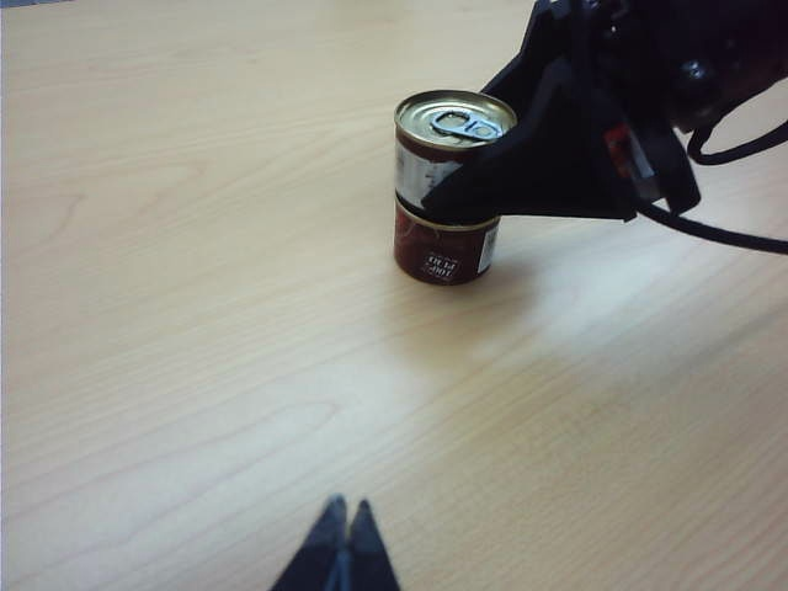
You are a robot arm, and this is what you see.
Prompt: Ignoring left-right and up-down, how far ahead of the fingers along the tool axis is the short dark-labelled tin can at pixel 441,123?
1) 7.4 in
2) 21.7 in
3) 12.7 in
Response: 1)

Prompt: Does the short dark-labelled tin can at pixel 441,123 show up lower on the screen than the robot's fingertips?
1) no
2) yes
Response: 1)

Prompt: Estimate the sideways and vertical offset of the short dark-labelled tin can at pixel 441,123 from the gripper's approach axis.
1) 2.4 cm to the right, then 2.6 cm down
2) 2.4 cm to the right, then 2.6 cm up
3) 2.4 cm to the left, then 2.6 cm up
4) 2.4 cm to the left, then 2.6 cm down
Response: 2)

